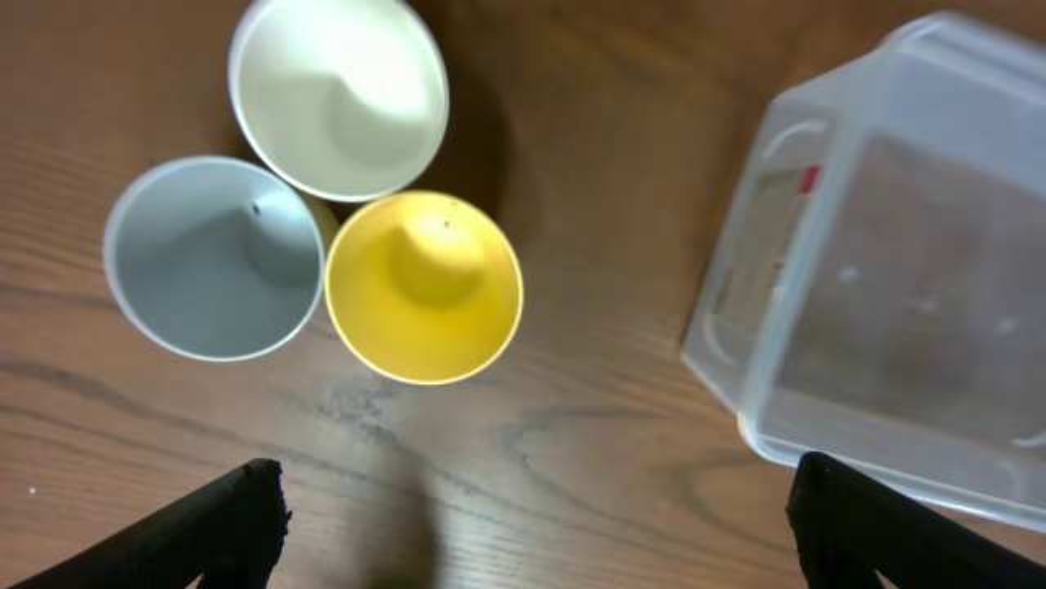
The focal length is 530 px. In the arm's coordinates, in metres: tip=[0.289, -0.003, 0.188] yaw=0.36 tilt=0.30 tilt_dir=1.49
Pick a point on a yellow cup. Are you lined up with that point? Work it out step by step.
Yellow cup: pixel (422, 287)
Spot straight below the gripper: (477, 297)
Error right in the picture ≈ -0.029 m
Error up in the picture ≈ 0.002 m
Picture right, in the arm's axes = (cos(yaw), sin(yaw)) = (cos(0.36), sin(0.36)) = (0.936, 0.352)
Picture up, in the arm's axes = (-sin(yaw), cos(yaw)) = (-0.352, 0.936)
Move = error right · picture right + error up · picture up = -0.029 · (0.936, 0.352) + 0.002 · (-0.352, 0.936) = (-0.028, -0.008) m
New position = tip + move = (0.289, -0.003) + (-0.028, -0.008) = (0.261, -0.011) m
Length of the move = √((-0.028)² + (-0.008)²) = 0.029 m
Lined up (within 0.02 m)? 0.029 ≥ 0.02, so no
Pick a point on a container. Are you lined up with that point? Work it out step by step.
Container: pixel (867, 344)
Spot straight below the gripper: (477, 297)
Error right in the picture ≈ 0.242 m
Error up in the picture ≈ -0.036 m
Picture right, in the arm's axes = (cos(yaw), sin(yaw)) = (cos(0.36), sin(0.36)) = (0.936, 0.352)
Picture up, in the arm's axes = (-sin(yaw), cos(yaw)) = (-0.352, 0.936)
Move = error right · picture right + error up · picture up = 0.242 · (0.936, 0.352) + (-0.036) · (-0.352, 0.936) = (0.239, 0.051) m
New position = tip + move = (0.289, -0.003) + (0.239, 0.051) = (0.528, 0.048) m
Length of the move = √(0.239² + 0.051²) = 0.244 m
Lined up (within 0.02 m)? 0.244 ≥ 0.02, so no
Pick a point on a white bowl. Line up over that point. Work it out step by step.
White bowl: pixel (335, 62)
Spot straight below the gripper: (477, 297)
Error right in the picture ≈ -0.061 m
Error up in the picture ≈ 0.105 m
Picture right, in the arm's axes = (cos(yaw), sin(yaw)) = (cos(0.36), sin(0.36)) = (0.936, 0.352)
Picture up, in the arm's axes = (-sin(yaw), cos(yaw)) = (-0.352, 0.936)
Move = error right · picture right + error up · picture up = -0.061 · (0.936, 0.352) + 0.105 · (-0.352, 0.936) = (-0.094, 0.077) m
New position = tip + move = (0.289, -0.003) + (-0.094, 0.077) = (0.195, 0.074) m
Length of the move = √((-0.094)² + 0.077²) = 0.122 m
Lined up already (within 0.02 m)? 0.122 ≥ 0.02, so no
